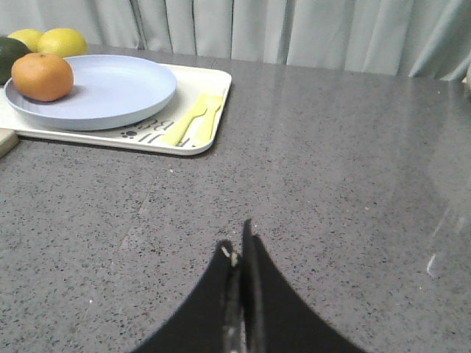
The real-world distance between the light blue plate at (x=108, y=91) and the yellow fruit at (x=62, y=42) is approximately 4.5 inches.
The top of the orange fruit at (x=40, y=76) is 2.5 inches above the work surface.
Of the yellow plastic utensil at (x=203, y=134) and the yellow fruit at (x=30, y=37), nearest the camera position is the yellow plastic utensil.
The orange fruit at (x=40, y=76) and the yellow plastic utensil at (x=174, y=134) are 7.6 inches apart.
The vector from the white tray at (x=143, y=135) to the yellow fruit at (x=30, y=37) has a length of 11.8 inches.
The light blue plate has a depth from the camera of 22.3 inches.
